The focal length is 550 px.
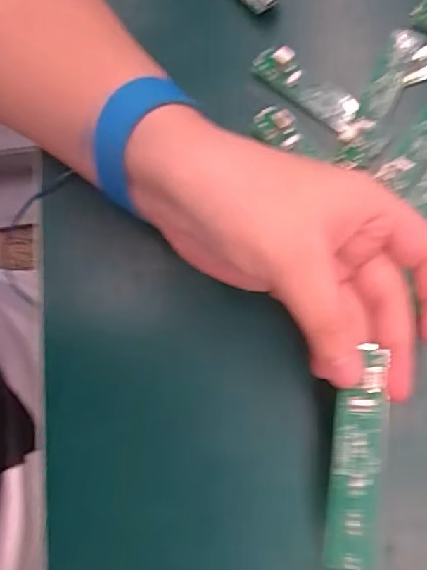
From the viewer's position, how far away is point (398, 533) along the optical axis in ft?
0.772

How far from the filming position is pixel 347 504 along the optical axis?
20.1 cm

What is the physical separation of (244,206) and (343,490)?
11.4cm

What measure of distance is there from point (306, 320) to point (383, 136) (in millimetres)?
129

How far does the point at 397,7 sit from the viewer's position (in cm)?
30.3

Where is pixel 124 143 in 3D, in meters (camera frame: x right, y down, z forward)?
(-0.032, -0.056, 0.232)

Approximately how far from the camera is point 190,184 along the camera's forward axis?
0.210 metres

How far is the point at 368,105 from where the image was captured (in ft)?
0.929

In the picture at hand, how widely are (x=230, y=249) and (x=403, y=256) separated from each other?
0.071 m

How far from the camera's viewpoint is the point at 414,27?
0.293m

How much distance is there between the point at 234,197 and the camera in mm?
205

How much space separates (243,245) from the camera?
8.12 inches

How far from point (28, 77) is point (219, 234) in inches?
5.28

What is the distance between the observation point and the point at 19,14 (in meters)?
0.269

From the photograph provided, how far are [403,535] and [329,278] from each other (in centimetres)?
12.8

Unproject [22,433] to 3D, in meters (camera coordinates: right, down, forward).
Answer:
(-0.100, 0.082, 0.320)

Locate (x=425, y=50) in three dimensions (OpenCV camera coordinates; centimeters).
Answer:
(11.6, -12.6, 28.6)
